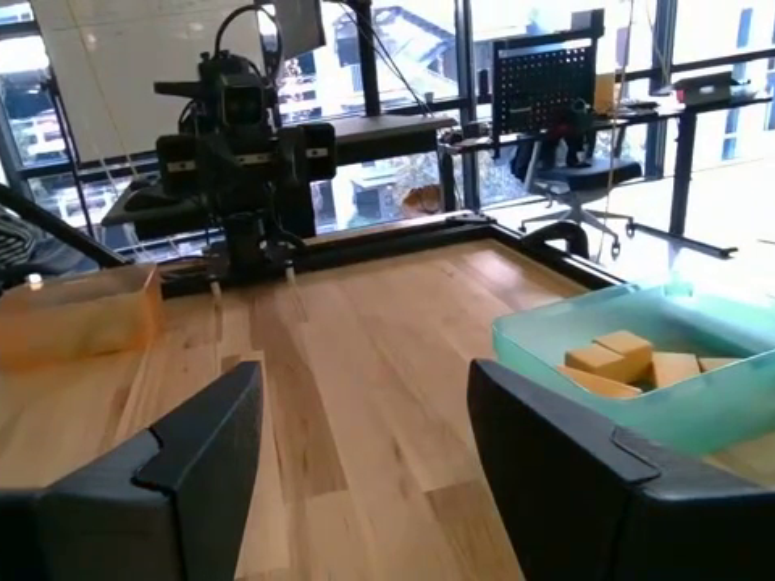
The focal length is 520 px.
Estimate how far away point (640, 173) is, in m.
3.36
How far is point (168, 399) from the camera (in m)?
0.48
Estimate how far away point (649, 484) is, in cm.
5.8
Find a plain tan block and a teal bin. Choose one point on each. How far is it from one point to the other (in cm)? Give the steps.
Plain tan block: at (675, 365), depth: about 37.9 cm
Teal bin: at (716, 410), depth: about 30.5 cm
Gap in the image plane: about 3.1 cm
Depth gap = 37.9 - 30.5 = 7.4 cm
Distance = sqrt(gap in the image plane^2 + depth gap^2) = sqrt(3.1^2 + 7.4^2) = 8.0 cm
